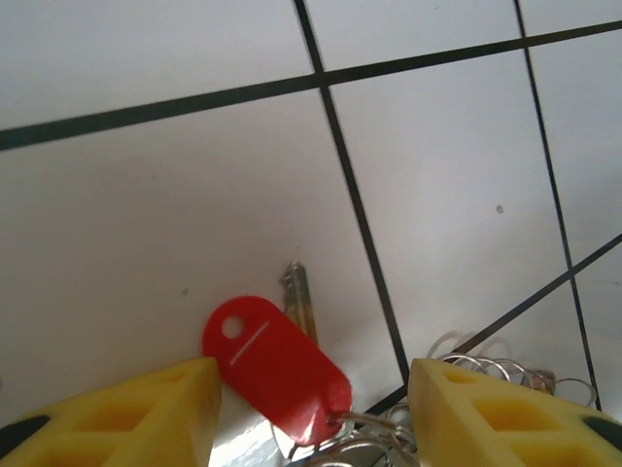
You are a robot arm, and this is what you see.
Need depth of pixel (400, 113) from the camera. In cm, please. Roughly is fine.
12 cm
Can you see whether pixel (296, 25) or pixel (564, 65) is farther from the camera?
pixel (564, 65)
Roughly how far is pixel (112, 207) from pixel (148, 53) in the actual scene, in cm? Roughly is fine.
4 cm
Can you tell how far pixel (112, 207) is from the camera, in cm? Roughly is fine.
9 cm
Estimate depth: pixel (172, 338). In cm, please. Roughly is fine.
9 cm
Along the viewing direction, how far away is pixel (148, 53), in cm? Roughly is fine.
9 cm
